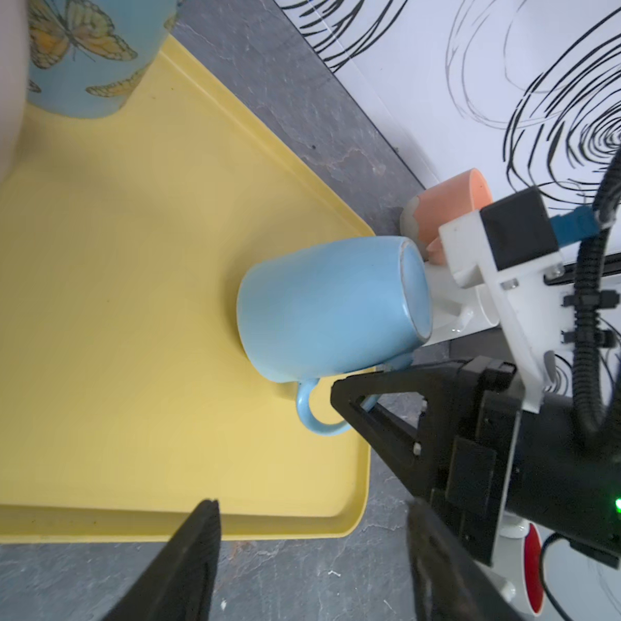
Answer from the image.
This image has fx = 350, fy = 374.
Query: Judging by the camera image, is 'the gripper is not to the left of the butterfly-printed mug at pixel <94, 40>' false or true?
A. false B. true
Result: B.
Query: If this photo were rotated a quarter turn clockwise, which part would the yellow plastic tray at pixel <46, 399> end up in, top or bottom?
A. bottom B. top
Result: B.
Query: If the image gets a direction arrow showing which way the gripper must move to reach the butterfly-printed mug at pixel <94, 40>, does it point right or left?
A. right B. left
Result: B.
